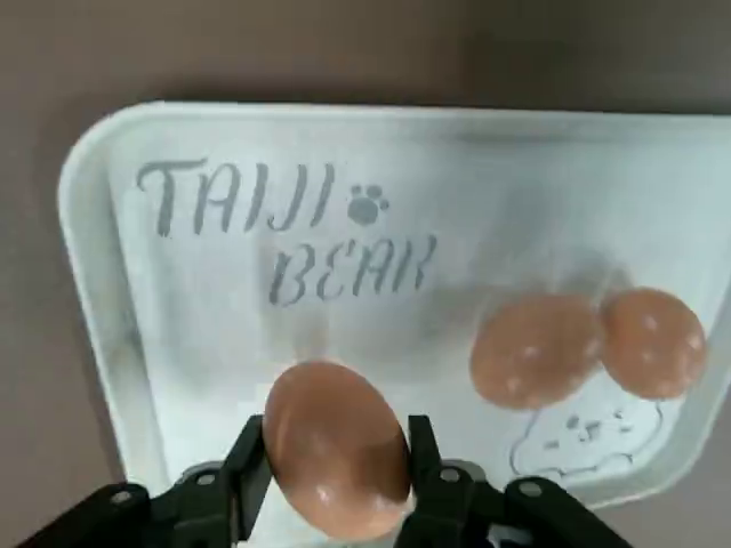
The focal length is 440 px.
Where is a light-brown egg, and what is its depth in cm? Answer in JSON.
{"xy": [537, 351], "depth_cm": 16.9}
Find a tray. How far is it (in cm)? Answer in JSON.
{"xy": [247, 240], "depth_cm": 15.7}
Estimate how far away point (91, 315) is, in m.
0.15
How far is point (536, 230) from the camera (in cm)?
18.8
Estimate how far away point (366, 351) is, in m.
0.19
